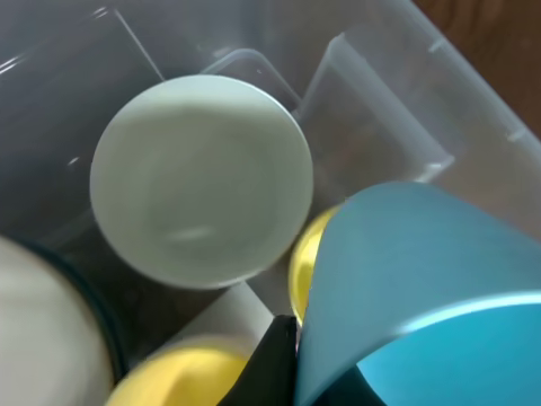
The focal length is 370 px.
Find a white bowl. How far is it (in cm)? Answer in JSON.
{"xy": [202, 169], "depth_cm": 21.4}
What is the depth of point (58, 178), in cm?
25.7
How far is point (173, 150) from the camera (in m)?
0.208
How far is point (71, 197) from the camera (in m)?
0.255
